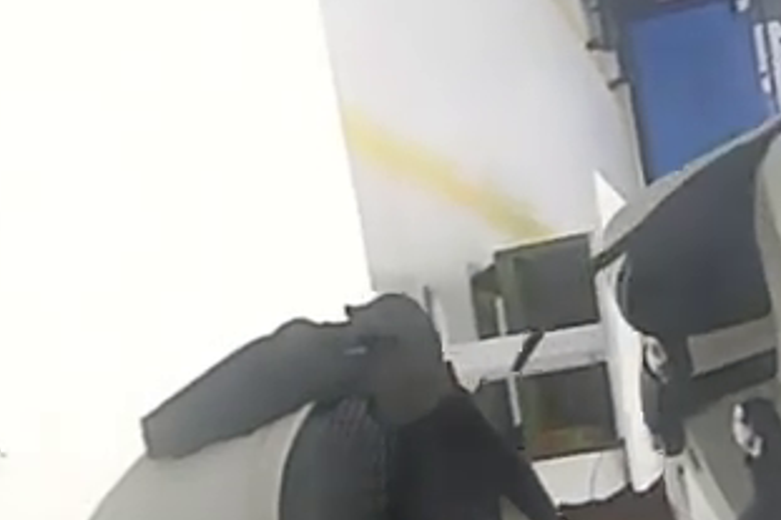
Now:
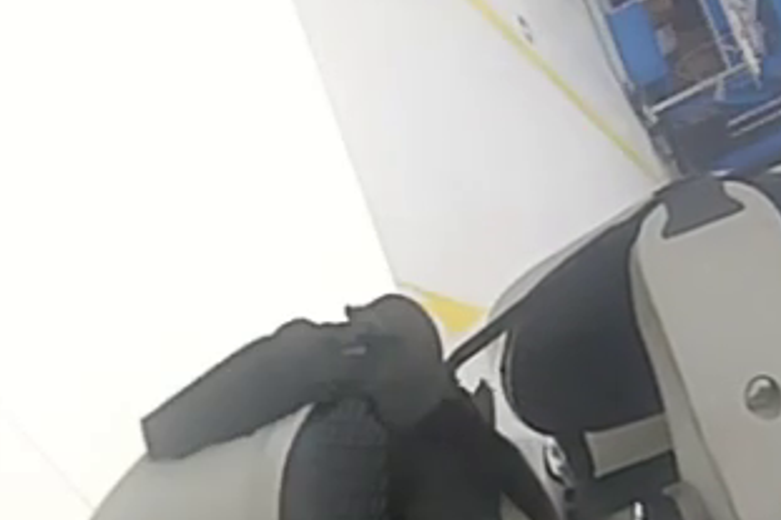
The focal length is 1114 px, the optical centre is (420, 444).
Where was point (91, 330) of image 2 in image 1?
[46, 134]
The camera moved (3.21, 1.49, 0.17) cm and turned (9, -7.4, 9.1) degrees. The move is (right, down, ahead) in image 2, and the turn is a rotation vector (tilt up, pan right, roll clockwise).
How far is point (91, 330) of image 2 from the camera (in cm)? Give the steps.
In image 1: (46, 134)
Lens distortion: small
With the camera's turn undone = (46, 134) rotated by (-9, 7.4, -9.1) degrees = (180, 371)
Disparity in x = 180 - 91 = 89 px
Pixels from centre = 180 - 420 = -240 px
Depth = (focal length * move right - pixels from centre * move ahead) / disparity = (1114 * 3.21 - (-240) * 0.17) / 89 = (3575.94 - (-40.8)) / 89 = 3616.74 / 89 = 40.6 cm
